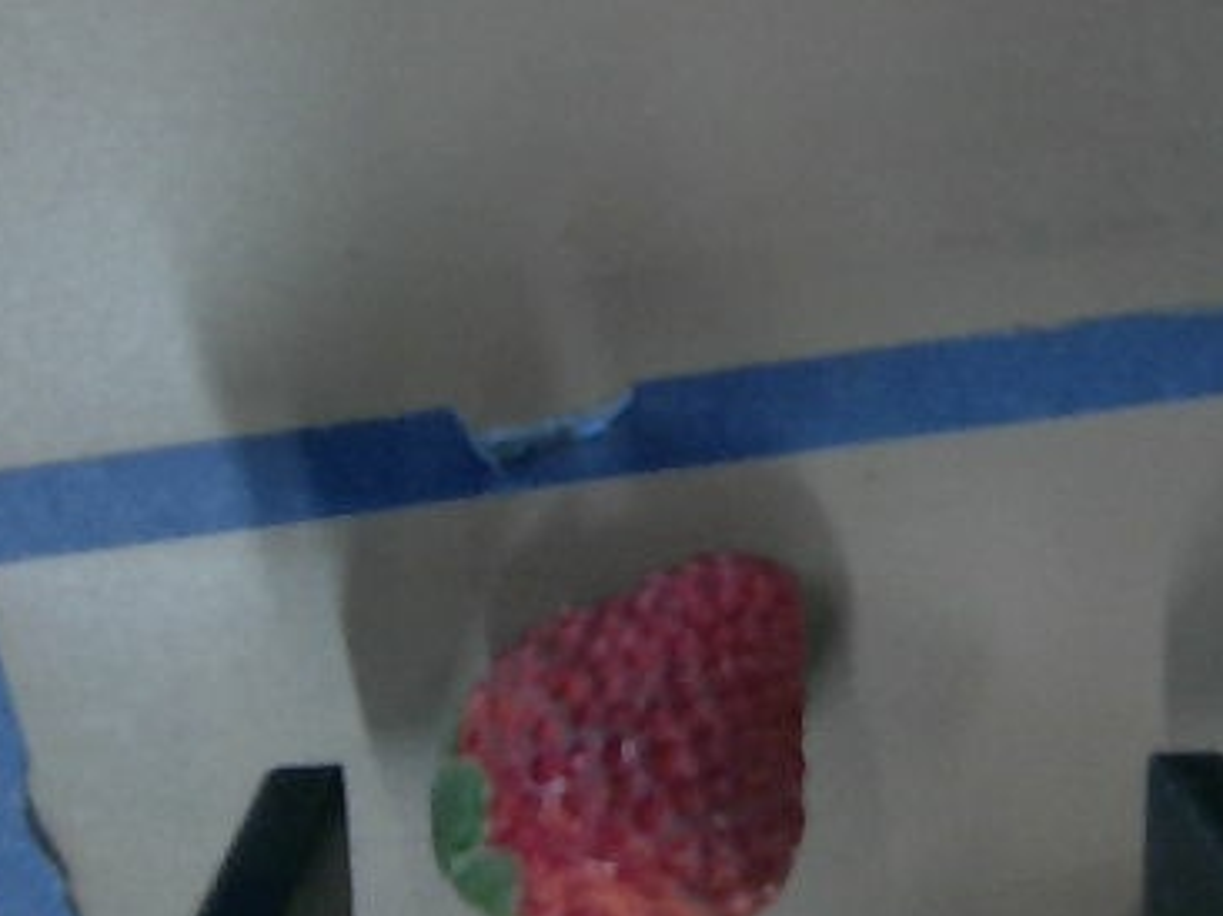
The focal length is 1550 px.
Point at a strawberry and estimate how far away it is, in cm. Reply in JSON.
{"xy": [623, 780], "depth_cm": 12.9}
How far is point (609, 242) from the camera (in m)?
0.139
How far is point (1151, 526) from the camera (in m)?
0.151
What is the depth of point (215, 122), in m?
0.134
